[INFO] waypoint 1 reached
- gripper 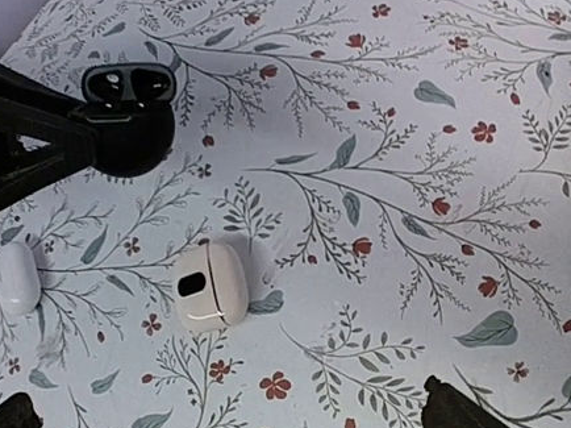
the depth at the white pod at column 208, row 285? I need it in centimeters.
25.3
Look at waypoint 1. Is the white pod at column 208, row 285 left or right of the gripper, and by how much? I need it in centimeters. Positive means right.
-1.0
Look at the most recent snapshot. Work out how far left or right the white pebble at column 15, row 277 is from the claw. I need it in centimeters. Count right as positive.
-16.6
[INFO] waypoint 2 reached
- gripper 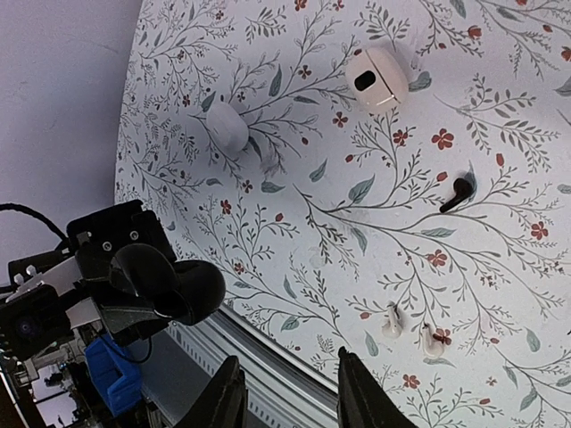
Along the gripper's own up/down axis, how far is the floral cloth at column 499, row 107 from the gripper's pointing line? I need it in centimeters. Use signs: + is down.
-8.2
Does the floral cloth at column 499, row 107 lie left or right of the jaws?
right
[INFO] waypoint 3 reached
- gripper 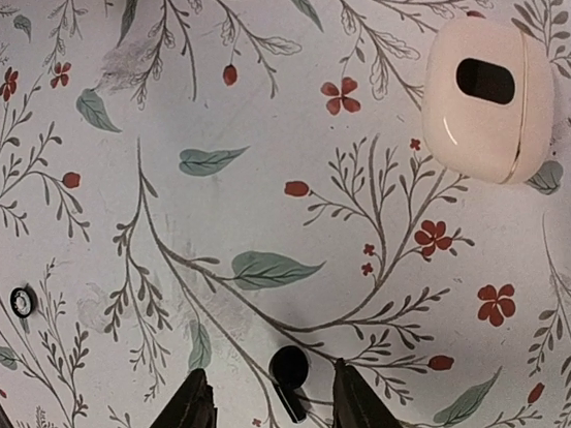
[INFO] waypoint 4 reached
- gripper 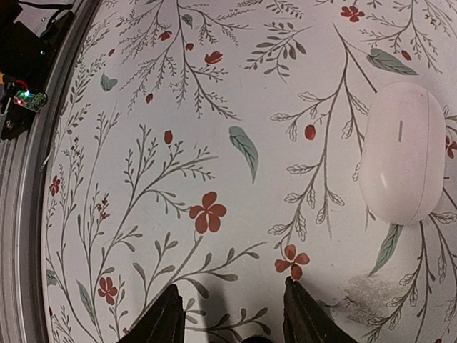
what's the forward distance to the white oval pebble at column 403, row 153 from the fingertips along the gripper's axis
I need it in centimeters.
1.0
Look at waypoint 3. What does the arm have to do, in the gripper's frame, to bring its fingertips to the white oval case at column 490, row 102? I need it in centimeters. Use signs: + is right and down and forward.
[6.3, -7.7, 2.6]
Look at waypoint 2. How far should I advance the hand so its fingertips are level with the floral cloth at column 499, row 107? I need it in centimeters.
13.2
